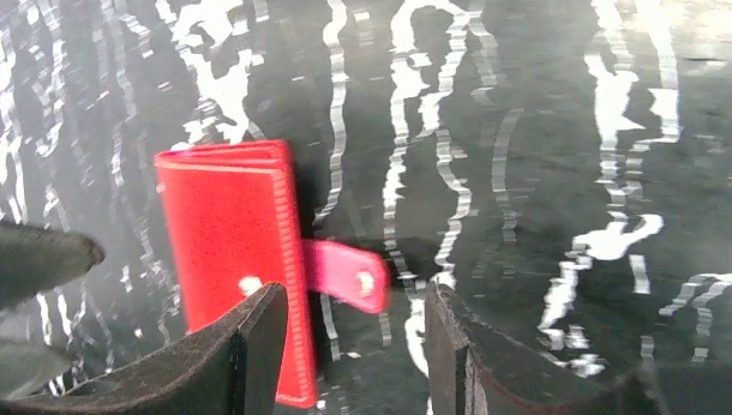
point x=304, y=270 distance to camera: 0.208 metres
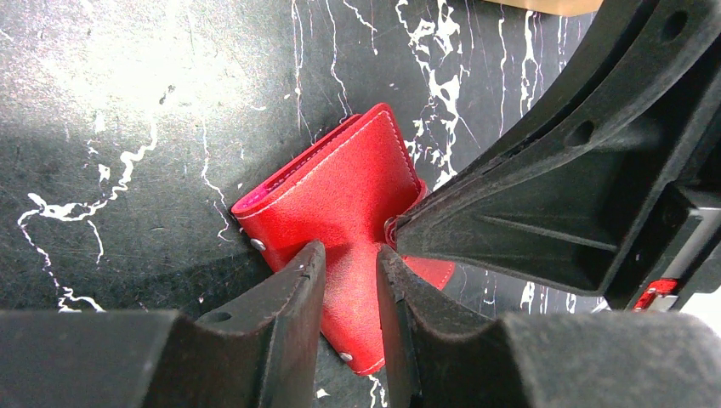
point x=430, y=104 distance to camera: 0.201 metres
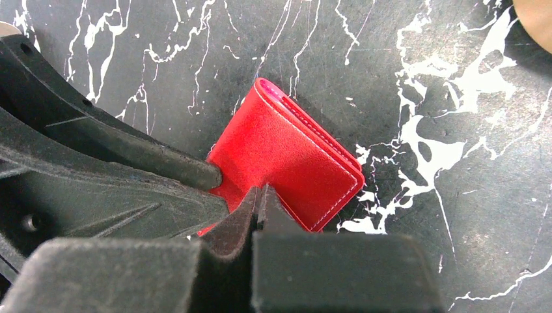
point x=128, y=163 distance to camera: 0.150 metres
